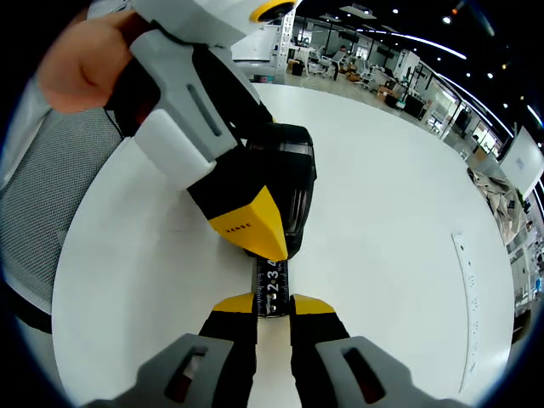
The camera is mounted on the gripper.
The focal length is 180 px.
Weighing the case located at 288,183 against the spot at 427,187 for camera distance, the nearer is the case located at 288,183.
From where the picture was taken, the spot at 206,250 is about 14.2 cm away.
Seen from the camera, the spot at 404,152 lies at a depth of 29.4 cm.
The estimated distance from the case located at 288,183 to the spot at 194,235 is 10.2 cm.
